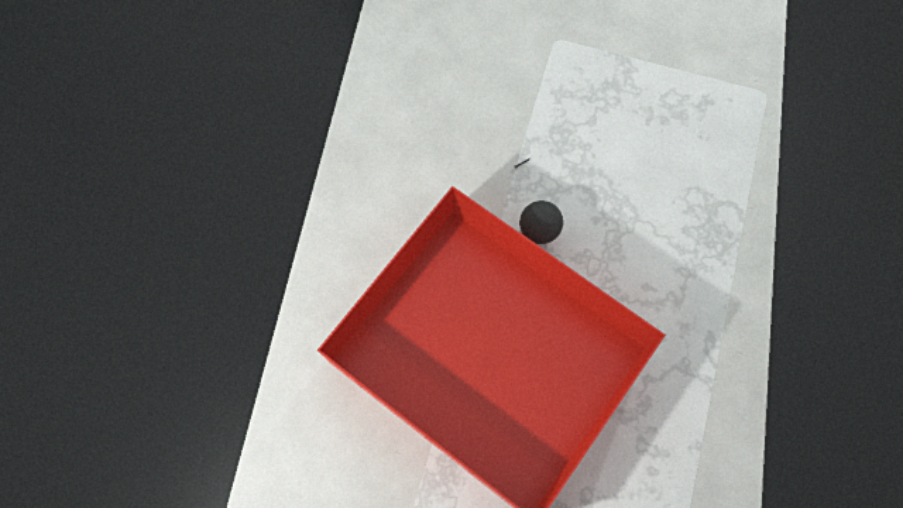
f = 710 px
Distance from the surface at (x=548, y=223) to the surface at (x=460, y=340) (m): 0.184
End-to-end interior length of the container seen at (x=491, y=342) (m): 0.304
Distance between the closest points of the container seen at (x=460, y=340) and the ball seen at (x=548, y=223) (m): 0.019
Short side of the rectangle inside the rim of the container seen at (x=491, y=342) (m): 0.252
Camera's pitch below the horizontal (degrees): 72
